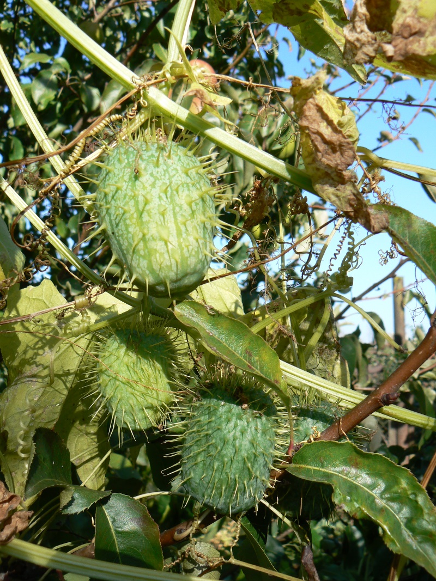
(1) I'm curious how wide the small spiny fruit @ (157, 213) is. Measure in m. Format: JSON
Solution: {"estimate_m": 0.034}
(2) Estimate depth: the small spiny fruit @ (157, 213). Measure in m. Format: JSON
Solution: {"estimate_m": 0.215}
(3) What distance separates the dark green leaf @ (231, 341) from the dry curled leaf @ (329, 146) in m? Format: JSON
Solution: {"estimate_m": 0.064}
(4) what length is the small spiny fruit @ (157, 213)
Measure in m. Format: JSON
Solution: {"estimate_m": 0.048}
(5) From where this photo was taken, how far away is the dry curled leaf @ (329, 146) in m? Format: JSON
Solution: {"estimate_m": 0.212}
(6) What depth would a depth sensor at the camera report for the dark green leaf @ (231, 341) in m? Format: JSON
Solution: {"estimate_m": 0.227}
